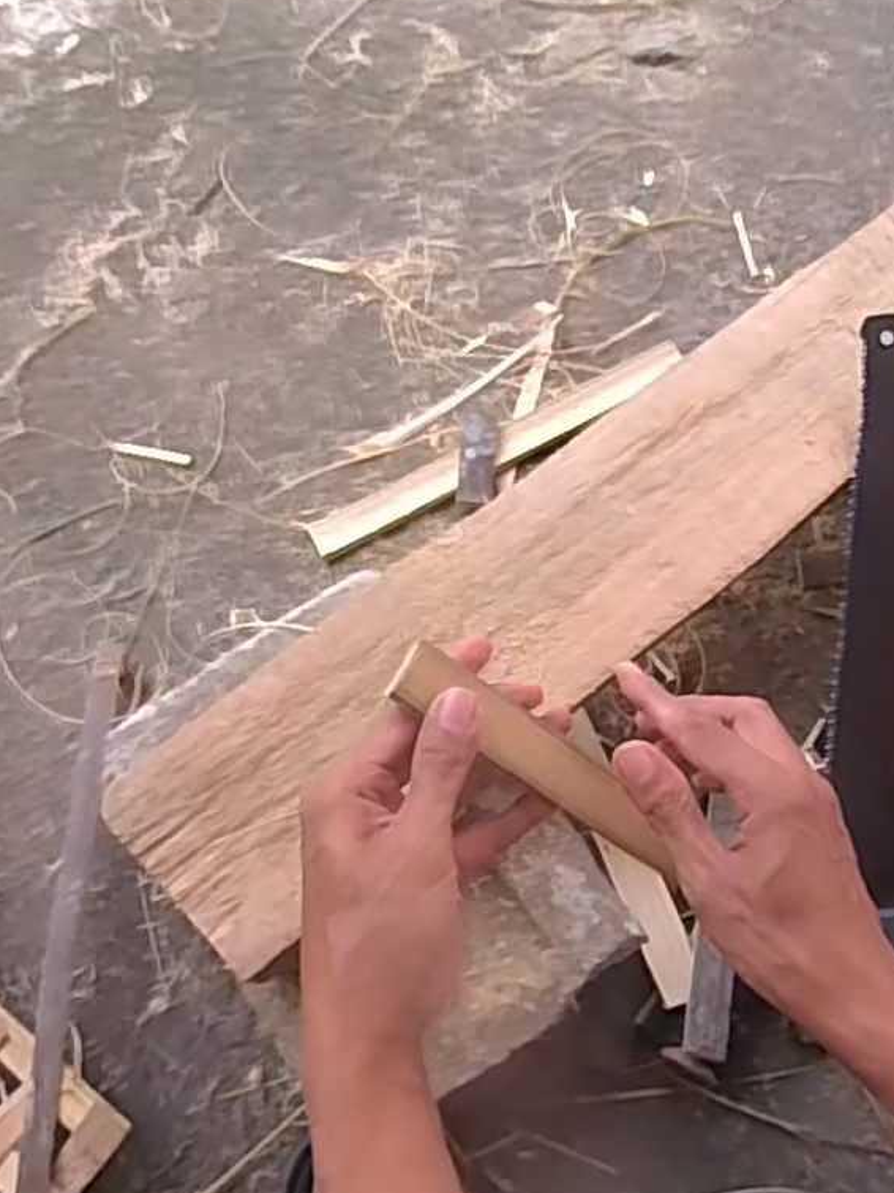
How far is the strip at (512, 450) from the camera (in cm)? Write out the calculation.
Endpoints: (313, 543), (680, 356)
Real span ≈ 30.4 cm
Span in pixels = sqrt((680 - 313)^2 + (543 - 356)^2) = 412 px
Focal length ≈ 1010 px
Distance from the camera = focal length * real span / span in pixels = 1010 * 30.4 / 412 = 74.5 cm
